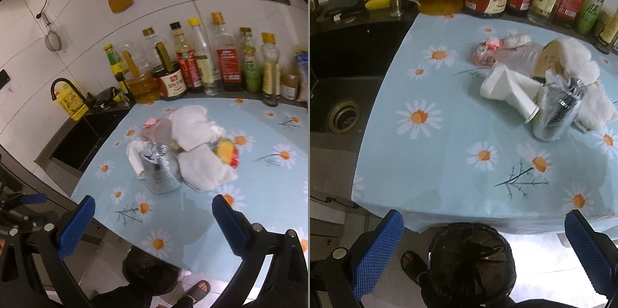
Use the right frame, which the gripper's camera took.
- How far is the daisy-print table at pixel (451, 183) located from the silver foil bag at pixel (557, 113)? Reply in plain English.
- Just about 15.9 cm.
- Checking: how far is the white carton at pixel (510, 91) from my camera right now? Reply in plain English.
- 23.9 cm from the camera.
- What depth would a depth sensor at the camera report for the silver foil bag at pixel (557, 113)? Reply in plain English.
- Somewhere near 23.1 cm.
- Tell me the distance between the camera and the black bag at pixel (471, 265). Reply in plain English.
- Depth: 60.7 cm.
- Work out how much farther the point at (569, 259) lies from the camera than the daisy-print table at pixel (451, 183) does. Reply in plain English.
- Just about 74.4 cm.
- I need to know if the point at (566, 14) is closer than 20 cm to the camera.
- no
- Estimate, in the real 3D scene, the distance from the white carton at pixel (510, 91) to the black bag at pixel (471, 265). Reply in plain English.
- 58.4 cm
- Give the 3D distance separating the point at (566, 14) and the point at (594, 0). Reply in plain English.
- approx 9.3 cm
